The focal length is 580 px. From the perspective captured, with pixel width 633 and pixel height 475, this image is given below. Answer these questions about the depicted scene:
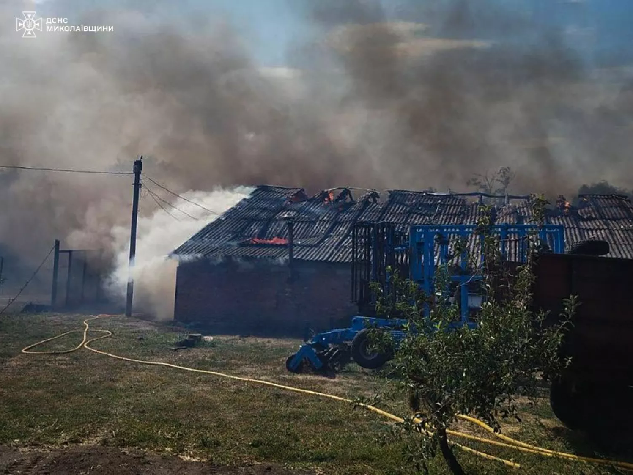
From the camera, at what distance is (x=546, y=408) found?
30.5ft

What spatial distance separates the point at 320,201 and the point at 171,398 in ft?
64.5

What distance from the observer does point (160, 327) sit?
68.5 ft

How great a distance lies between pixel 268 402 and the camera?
30.8 feet

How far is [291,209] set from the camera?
91.6ft

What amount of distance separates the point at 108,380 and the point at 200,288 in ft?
41.7

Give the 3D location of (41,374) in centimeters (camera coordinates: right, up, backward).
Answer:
(-536, -267, -1125)

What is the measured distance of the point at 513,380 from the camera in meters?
4.74

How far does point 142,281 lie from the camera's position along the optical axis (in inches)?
1067

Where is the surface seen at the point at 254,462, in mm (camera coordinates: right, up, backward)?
(-679, -2478, -6347)

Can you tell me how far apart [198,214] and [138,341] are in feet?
49.6

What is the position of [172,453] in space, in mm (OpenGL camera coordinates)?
(-1645, -2468, -6605)

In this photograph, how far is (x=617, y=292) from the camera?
22.4 ft

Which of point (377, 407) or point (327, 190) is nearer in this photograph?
point (377, 407)

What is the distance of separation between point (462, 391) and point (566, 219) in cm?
2261

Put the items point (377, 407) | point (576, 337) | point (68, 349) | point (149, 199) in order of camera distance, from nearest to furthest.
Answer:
point (576, 337) → point (377, 407) → point (68, 349) → point (149, 199)

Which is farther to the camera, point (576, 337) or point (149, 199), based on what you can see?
point (149, 199)

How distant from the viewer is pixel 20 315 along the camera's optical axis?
22.4m

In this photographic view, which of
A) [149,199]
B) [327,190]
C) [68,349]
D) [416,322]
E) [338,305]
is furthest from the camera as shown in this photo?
[149,199]

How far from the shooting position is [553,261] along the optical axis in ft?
22.9

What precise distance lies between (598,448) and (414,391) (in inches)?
138

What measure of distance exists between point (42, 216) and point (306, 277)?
73.6ft

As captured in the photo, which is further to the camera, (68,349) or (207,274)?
(207,274)
